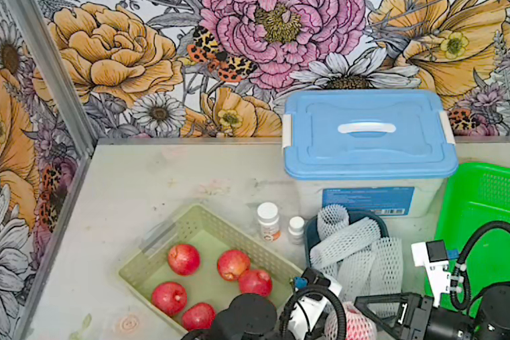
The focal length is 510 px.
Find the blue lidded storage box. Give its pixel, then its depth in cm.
(387, 152), 97.6 cm
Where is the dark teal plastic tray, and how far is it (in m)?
(311, 233), 1.003 m
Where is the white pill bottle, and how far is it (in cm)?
(267, 212), 101.7 cm
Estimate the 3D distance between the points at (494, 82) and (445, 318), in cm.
69.6
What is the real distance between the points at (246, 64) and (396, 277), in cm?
57.0
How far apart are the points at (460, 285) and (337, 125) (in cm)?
44.5
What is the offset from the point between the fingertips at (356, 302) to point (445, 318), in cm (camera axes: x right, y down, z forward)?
11.0, 0.9, -5.5
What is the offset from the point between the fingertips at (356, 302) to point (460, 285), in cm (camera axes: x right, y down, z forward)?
14.0, -2.7, -1.6
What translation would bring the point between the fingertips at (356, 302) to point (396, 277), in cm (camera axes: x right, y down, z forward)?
8.6, -0.2, 17.7
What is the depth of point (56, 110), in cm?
114.4
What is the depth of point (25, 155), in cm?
101.6
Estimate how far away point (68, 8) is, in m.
1.009
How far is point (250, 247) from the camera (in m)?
0.976
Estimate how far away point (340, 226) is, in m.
0.961
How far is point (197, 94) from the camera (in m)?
1.187
